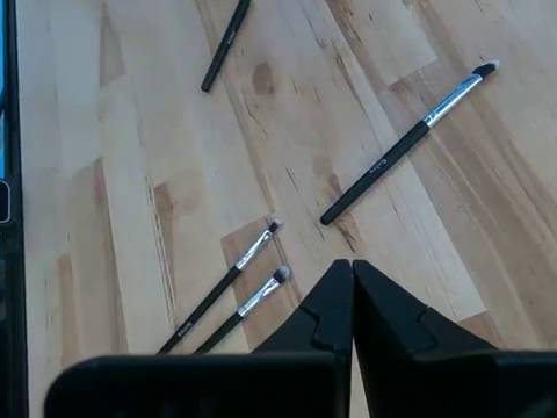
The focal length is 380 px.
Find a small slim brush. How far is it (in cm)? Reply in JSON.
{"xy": [281, 276], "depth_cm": 22.5}
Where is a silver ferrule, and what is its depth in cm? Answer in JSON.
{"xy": [471, 81], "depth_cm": 21.7}
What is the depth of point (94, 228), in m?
0.293
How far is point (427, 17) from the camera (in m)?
0.242
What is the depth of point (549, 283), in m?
0.178
